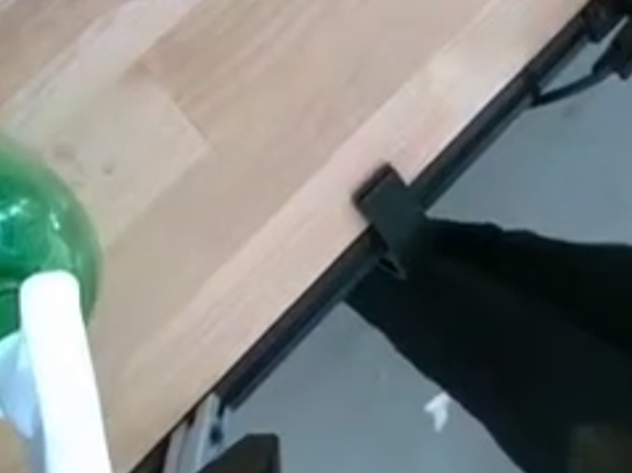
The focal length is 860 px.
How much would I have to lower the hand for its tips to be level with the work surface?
24.5 cm.
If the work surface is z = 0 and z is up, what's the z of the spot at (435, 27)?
0.0 cm.
